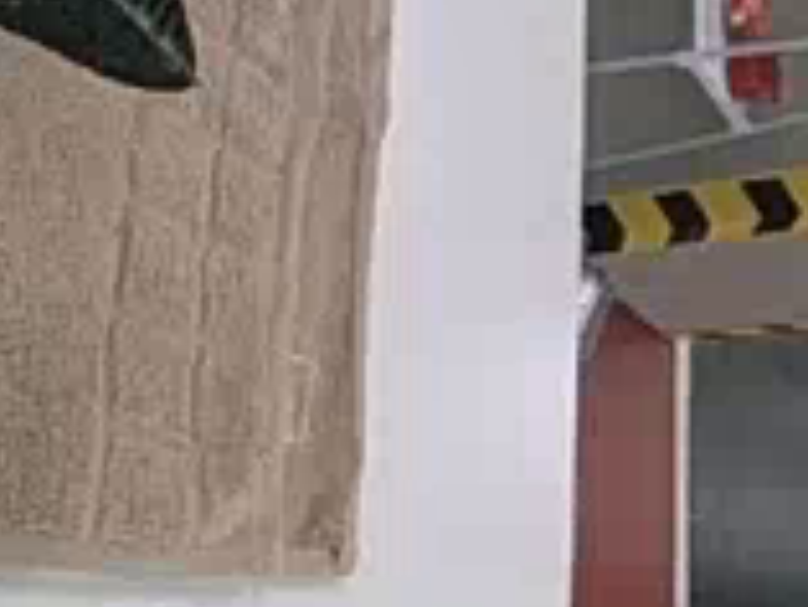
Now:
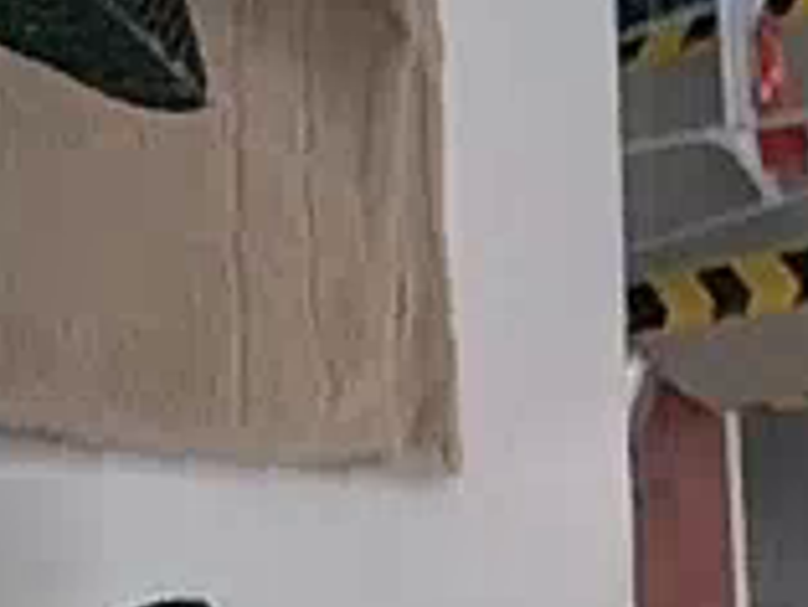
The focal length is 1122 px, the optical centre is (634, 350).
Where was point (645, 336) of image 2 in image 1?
[601, 259]
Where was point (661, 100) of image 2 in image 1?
[629, 19]
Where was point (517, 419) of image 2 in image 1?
[464, 385]
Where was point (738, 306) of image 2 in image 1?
[696, 233]
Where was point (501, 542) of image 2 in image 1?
[443, 510]
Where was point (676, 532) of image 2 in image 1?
[621, 453]
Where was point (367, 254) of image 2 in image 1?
[319, 225]
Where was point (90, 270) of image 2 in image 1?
[28, 253]
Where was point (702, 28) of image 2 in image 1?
out of view
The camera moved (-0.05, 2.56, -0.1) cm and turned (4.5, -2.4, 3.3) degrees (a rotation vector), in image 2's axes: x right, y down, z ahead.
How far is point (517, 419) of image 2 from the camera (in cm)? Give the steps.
In image 1: (464, 385)
Lens distortion: small
With the camera's turn undone = (464, 385) rotated by (-4.5, 2.4, -3.3) degrees = (516, 482)
Disparity in y = 482 - 419 = 63 px
Pixels from centre = 482 - 350 = 132 px
Depth = (focal length * move down - pixels from centre * move ahead) / disparity = (1122 * 2.56 - 132 * (-0.1)) / 63 = (2872.32 - (-13.2)) / 63 = 2885.52 / 63 = 45.8 cm
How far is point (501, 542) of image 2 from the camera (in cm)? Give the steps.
In image 1: (443, 510)
Lens distortion: small
With the camera's turn undone = (443, 510) rotated by (-4.5, 2.4, -3.3) degrees = (501, 609)
Disparity in y = 609 - 542 = 67 px
Pixels from centre = 609 - 350 = 259 px
Depth = (focal length * move down - pixels from centre * move ahead) / disparity = (1122 * 2.56 - 259 * (-0.1)) / 67 = (2872.32 - (-25.9)) / 67 = 2898.22 / 67 = 43.3 cm
